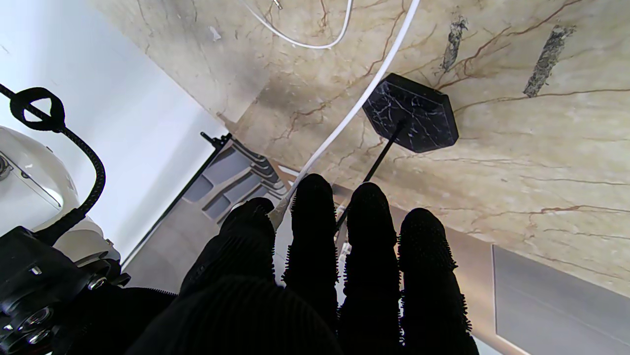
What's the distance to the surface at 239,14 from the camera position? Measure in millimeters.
298

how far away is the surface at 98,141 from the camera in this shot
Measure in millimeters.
1324

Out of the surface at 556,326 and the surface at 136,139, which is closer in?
surface at 556,326

